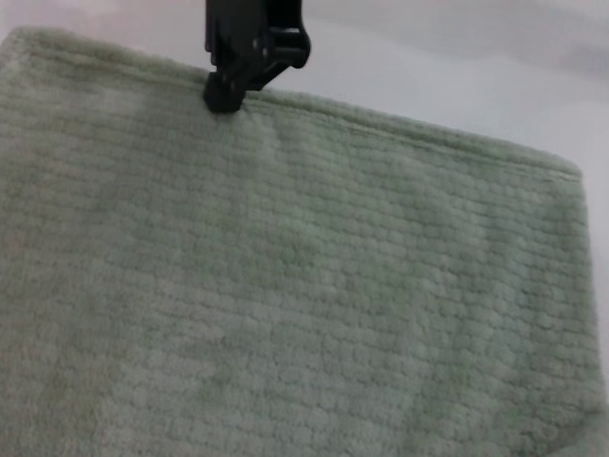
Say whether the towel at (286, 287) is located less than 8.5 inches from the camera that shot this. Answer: No
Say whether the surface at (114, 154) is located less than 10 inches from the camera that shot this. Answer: No
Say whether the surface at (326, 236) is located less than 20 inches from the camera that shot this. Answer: Yes
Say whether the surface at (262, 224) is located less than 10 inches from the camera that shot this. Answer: No
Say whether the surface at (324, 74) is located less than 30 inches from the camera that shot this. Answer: Yes
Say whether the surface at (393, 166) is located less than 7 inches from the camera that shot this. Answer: No
